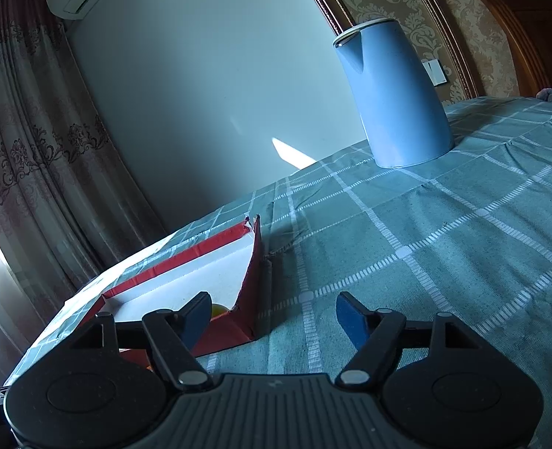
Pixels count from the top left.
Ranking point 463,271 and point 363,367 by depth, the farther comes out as point 463,271.
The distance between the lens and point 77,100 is forty-three inches.
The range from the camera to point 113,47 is forty inches.
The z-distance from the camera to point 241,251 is fourteen inches.
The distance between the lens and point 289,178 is twenty-five inches.
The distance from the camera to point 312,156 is forty-two inches.
